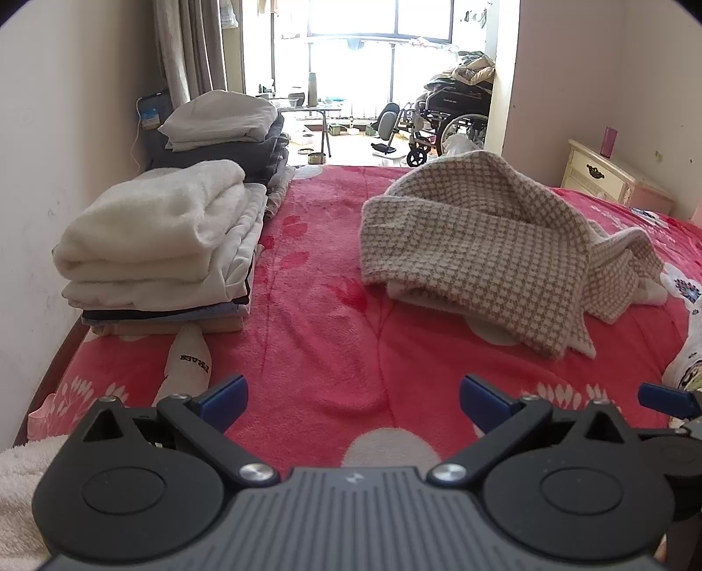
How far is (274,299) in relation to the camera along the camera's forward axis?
1.426ft

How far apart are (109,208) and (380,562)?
414 mm

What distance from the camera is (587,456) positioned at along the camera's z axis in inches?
2.14

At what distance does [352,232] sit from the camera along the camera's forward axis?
57.3cm

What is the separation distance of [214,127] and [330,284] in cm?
40.5

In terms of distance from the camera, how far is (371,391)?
1.092 ft

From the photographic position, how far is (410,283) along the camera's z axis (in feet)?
1.342

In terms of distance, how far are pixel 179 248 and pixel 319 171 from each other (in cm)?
57.2

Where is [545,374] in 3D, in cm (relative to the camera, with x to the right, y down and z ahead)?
(23.6, 9.3, 34.6)

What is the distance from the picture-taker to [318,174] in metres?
0.780

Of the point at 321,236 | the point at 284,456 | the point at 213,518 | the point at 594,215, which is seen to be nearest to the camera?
the point at 213,518

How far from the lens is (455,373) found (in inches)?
13.85

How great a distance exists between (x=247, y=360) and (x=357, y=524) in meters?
0.338

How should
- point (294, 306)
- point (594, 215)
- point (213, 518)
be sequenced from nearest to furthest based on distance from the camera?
point (213, 518) < point (294, 306) < point (594, 215)

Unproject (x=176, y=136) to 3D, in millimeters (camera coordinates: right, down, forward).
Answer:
(-355, -325, 531)

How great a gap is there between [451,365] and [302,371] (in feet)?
0.550

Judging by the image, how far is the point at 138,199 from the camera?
0.307m

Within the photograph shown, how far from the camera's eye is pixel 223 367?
13.90 inches

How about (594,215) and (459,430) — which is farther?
(594,215)

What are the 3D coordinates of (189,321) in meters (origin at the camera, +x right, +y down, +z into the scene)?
(-0.208, 0.029, 0.381)

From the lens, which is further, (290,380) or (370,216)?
(370,216)

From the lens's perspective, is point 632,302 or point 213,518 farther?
point 632,302

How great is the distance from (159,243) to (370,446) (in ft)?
0.961
